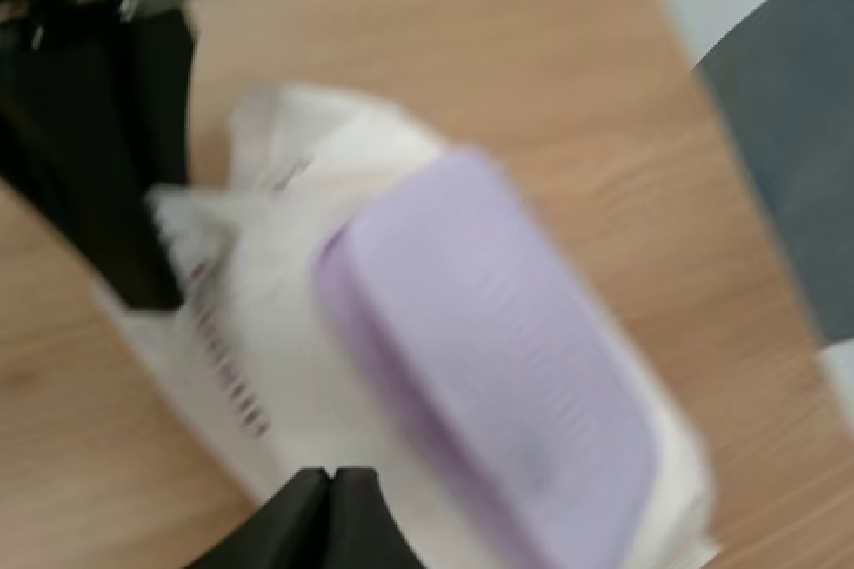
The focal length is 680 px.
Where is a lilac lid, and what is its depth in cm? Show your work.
Pixel: (451, 298)
Edges: (380, 198), (628, 549)
Apparent span = sqrt((628 - 380)^2 + (549 - 198)^2) = 430 px
Actual span: about 11.8 cm
Distance = focal length * actual span / apparent span = 680 * 11.8 / 430 = 18.7 cm
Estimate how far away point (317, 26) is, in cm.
29.3
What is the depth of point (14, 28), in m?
0.13
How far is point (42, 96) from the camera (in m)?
0.14
